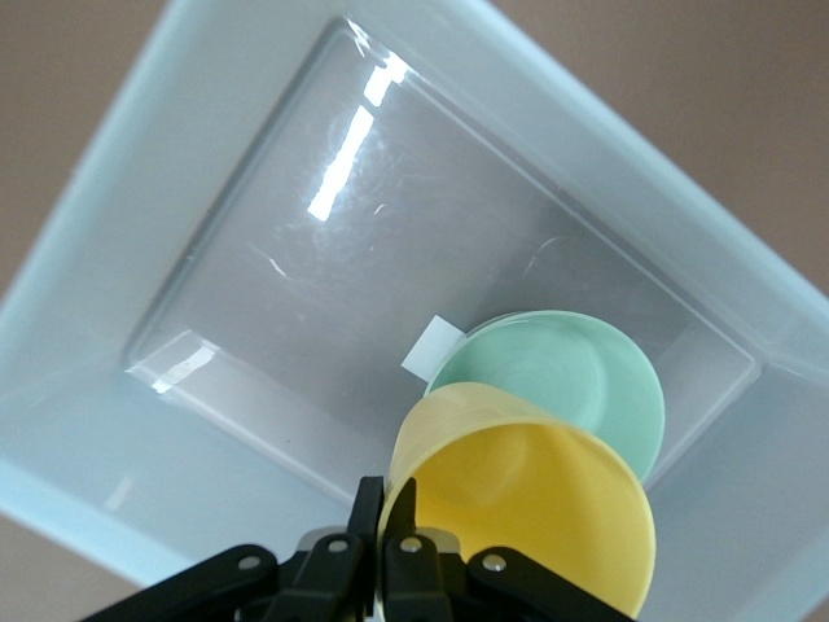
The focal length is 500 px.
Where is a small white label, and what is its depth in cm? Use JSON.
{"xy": [433, 349], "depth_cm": 28.1}
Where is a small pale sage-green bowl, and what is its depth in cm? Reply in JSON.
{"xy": [571, 382], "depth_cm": 28.4}
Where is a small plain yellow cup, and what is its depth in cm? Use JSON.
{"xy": [531, 506], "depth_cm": 20.1}
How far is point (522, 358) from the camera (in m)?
0.281
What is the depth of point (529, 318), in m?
0.257
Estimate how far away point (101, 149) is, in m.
0.241
